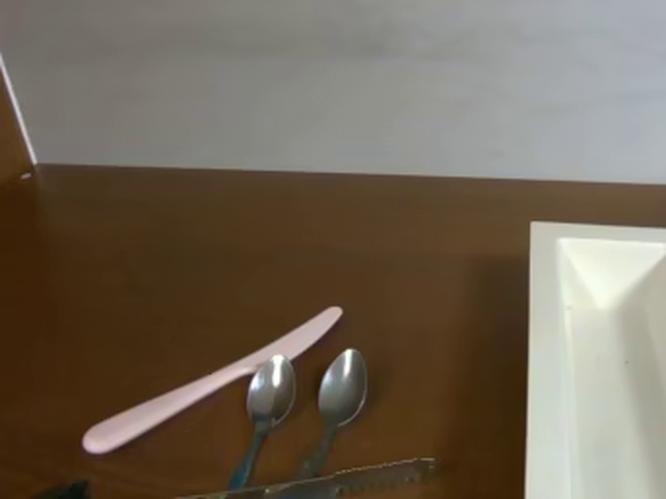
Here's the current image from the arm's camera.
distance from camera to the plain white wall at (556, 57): 53.6 cm
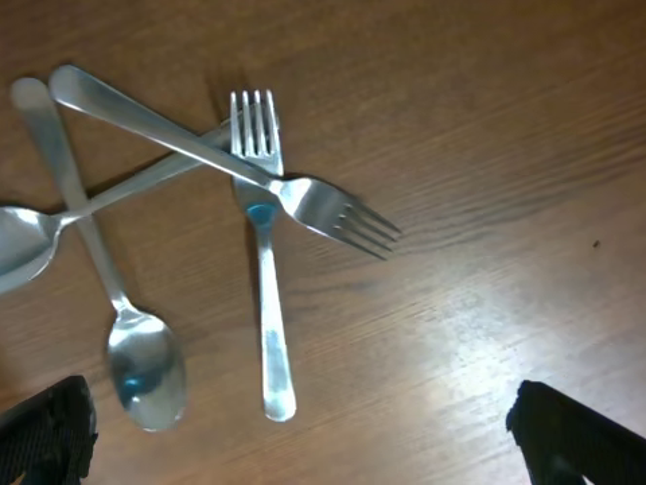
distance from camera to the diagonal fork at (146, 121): 21.8 cm
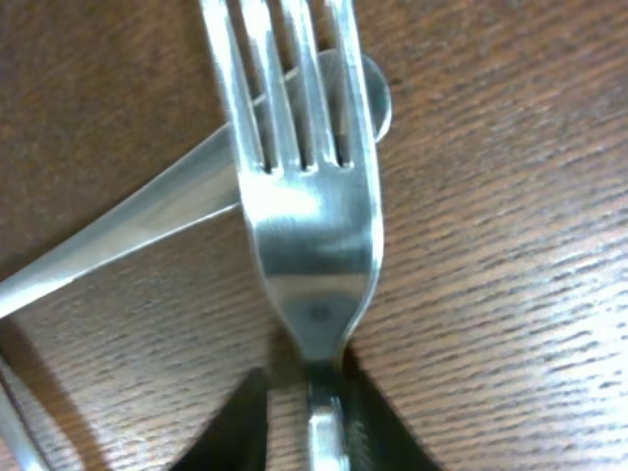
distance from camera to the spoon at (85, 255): 9.6 cm
